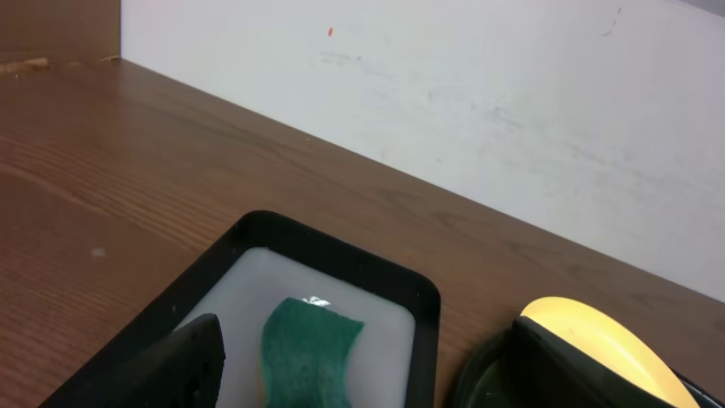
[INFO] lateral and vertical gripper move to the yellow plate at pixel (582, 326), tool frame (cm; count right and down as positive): (21.9, 19.9)
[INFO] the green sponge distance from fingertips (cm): 17.2
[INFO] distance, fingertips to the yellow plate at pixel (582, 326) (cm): 36.0
